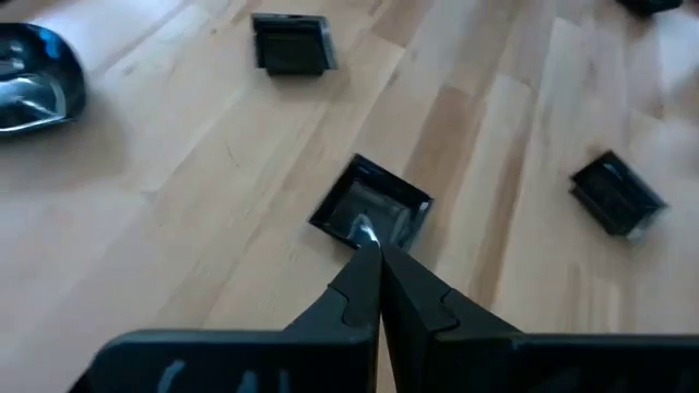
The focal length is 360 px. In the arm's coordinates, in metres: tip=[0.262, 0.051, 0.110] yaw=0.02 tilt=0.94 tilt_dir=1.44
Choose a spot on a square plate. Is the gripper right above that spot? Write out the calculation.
Square plate: pixel (371, 205)
Where the gripper would land: (332, 336)
Offset right in the picture ≈ 0.023 m
Offset up in the picture ≈ 0.082 m
Picture right, in the arm's axes = (cos(yaw), sin(yaw)) = (cos(0.02), sin(0.02)) = (1.000, 0.020)
Picture up, in the arm's axes = (-sin(yaw), cos(yaw)) = (-0.020, 1.000)
Move = offset right × picture right + offset up × picture up = 0.023 × (1.000, 0.020) + 0.082 × (-0.020, 1.000) = (0.021, 0.082) m
New position = tip + move = (0.262, 0.051) + (0.021, 0.082) = (0.283, 0.133) m
Distance to move = √(0.021² + 0.082²) = 0.085 m
Lined up (within 0.02 m)? 0.085 ≥ 0.02, so no
